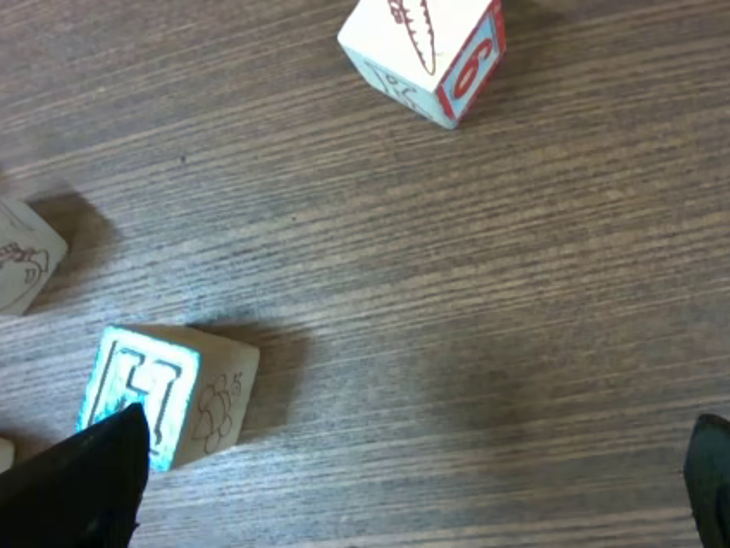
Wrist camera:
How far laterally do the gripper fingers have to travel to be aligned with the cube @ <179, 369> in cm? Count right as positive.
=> -5.9
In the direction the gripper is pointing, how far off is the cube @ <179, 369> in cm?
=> 4.0
